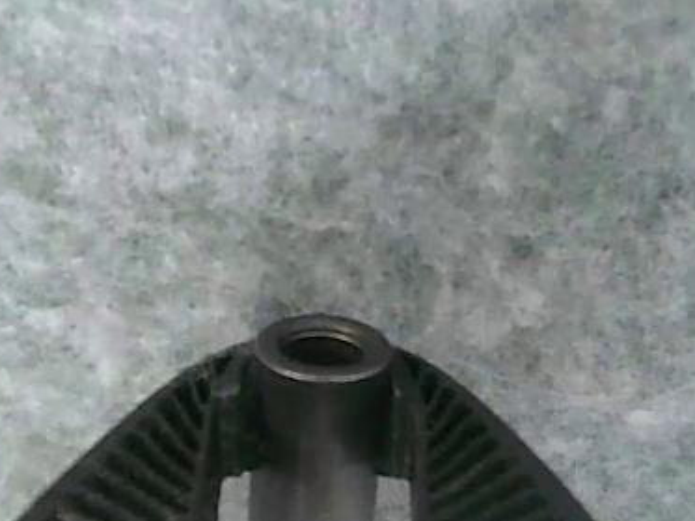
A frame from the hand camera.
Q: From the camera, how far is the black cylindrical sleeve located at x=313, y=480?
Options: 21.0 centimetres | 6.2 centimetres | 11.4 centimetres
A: 11.4 centimetres
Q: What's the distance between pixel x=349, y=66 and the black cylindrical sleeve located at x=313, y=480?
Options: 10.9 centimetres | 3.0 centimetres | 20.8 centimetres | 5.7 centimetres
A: 5.7 centimetres
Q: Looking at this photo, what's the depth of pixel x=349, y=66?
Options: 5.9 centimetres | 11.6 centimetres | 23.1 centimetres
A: 11.6 centimetres
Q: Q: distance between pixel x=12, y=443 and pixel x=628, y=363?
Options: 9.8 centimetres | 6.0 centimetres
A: 9.8 centimetres
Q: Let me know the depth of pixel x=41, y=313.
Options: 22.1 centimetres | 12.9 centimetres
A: 12.9 centimetres
